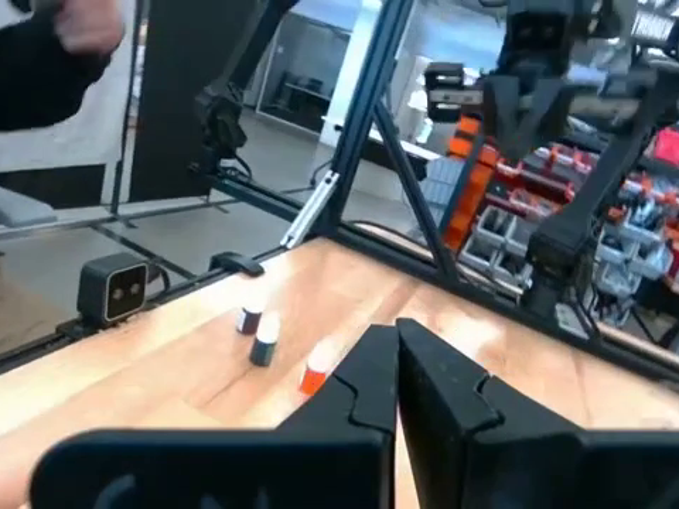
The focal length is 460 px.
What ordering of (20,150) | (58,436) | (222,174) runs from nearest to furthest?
(58,436) → (222,174) → (20,150)

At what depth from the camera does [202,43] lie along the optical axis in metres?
2.64

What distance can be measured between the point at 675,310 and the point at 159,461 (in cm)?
268.3

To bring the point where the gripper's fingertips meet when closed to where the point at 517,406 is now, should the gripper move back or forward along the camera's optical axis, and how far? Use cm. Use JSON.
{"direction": "back", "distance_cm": 4.4}

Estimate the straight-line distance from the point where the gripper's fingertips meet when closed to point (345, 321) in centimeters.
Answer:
40.6

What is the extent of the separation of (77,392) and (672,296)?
249.8cm

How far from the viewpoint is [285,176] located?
3472 mm

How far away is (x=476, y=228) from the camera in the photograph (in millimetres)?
2278

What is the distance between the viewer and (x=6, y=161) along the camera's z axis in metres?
2.00

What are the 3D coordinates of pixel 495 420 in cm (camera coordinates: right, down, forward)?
(2.1, 2.2, 6.0)

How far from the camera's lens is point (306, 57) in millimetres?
4703

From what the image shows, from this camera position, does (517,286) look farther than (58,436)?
Yes

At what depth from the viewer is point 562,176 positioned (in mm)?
2143

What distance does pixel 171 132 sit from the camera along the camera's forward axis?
2743 mm

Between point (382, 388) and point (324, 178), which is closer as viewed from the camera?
point (382, 388)

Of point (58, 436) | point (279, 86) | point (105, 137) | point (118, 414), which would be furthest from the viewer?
point (279, 86)

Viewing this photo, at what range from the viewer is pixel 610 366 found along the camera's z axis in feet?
2.04

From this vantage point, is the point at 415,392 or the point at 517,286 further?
the point at 517,286

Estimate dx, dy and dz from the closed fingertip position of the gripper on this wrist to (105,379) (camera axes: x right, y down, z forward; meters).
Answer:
(-0.176, 0.067, 0.214)

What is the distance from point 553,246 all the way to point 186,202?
2.87 m

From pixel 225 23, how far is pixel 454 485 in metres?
3.06

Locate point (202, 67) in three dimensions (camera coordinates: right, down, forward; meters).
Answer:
(-0.793, -1.092, 2.720)

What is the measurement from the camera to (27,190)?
2.15m

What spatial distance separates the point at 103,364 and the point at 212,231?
2.59m

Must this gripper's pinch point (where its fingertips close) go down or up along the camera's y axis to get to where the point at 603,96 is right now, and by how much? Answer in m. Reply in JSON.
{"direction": "up", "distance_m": 0.150}

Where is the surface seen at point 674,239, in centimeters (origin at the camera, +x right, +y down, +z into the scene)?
(143.0, -6.4, 192.5)

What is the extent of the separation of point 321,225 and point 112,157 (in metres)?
2.12
